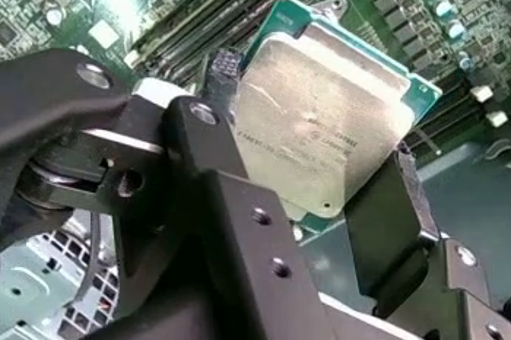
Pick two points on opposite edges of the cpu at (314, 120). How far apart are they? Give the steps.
Real size ≈ 4.3 cm
Edges: (241, 73), (381, 163)
Size in pixels = √((381 - 241)² + (163 - 73)²) = 166 px
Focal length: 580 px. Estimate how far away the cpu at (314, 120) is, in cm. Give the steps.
Distance from the camera = focal length · real size / size in pixels = 580 · 4.3 / 166 = 15.0 cm
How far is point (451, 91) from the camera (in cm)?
34.2
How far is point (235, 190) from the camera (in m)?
0.09
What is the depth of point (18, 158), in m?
0.09
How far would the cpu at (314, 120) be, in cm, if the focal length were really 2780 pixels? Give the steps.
Distance from the camera = focal length · real size / size in pixels = 2780 · 4.3 / 166 = 72.0 cm
